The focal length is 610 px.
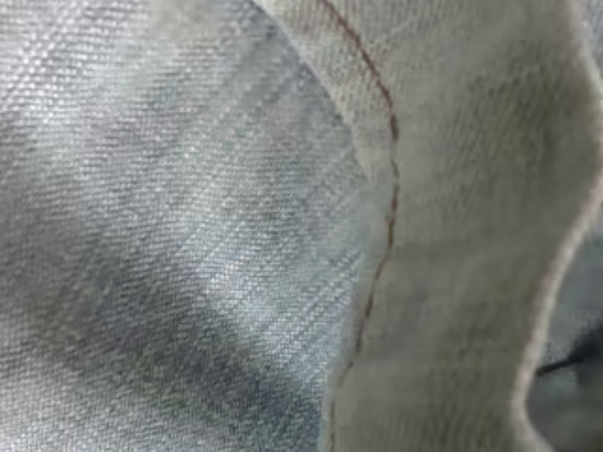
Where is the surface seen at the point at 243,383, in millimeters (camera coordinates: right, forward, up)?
(-8, 94, -24)

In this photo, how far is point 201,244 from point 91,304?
0.060 feet

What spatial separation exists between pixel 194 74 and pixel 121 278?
30mm

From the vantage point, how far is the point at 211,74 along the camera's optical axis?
2.84 inches

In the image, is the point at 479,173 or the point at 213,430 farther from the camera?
the point at 213,430

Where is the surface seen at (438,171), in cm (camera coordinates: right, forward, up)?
(1.7, 7.3, 0.7)

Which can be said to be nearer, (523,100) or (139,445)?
(523,100)

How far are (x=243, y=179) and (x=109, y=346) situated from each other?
33mm

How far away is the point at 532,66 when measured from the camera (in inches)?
2.51

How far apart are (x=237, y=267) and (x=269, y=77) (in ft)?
0.09

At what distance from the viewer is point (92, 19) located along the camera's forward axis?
70 millimetres

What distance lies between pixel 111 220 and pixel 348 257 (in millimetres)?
30

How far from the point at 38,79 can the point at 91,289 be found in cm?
2.8

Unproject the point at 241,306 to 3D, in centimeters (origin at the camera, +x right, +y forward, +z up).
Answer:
(-0.8, 8.7, -1.1)

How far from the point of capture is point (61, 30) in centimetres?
7.1

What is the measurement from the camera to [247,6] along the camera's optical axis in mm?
68

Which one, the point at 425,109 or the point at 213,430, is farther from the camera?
the point at 213,430

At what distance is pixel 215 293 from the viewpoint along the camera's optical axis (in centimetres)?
8.6

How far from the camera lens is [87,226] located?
0.08 meters

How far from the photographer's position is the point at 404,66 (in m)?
0.07

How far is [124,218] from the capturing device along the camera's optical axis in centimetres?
8.2
